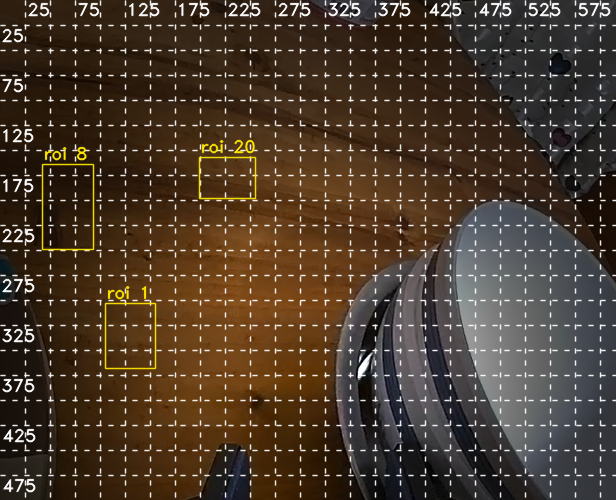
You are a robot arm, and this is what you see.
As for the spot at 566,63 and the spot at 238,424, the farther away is the spot at 566,63.
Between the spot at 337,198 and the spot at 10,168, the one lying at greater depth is the spot at 337,198.
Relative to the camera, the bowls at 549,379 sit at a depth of 16 centimeters.
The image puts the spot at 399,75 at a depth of 41 centimeters.
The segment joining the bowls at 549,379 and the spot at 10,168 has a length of 21 centimeters.
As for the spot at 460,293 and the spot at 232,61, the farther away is the spot at 232,61.
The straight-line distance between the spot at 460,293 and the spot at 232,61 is 23 centimeters.
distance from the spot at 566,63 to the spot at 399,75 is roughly 67 centimeters
